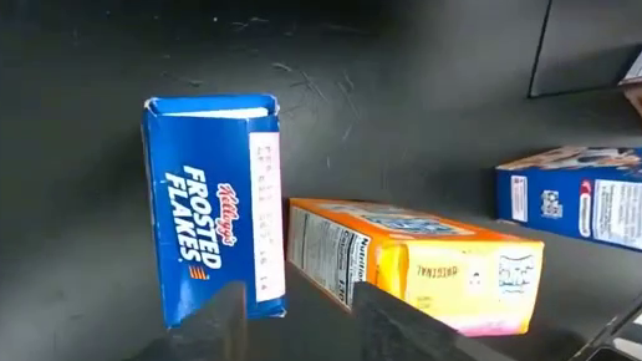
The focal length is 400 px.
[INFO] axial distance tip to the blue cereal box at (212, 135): 0.6 in
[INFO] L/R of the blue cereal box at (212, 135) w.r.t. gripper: Left
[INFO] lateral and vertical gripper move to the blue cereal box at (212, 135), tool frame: Left: 1.0 in, up: 1.6 in
